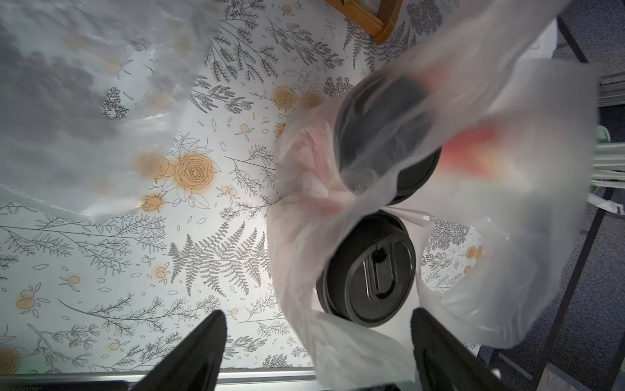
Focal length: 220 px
If someone dragged the plastic carrier bag at 81,162 to the black lid at 365,280, would that drag bring the object closer to the camera or farther from it? -> closer
Are the robot's fingers to the left of the black lid at 365,280? True or false? -> true
Given that the black lid at 365,280 won't move, must the plastic carrier bag at 81,162 go left or right to reach it? -> right
Which vertical direction in the image is the black lid at 365,280 from the plastic carrier bag at 81,162? Answer up or down. -> down
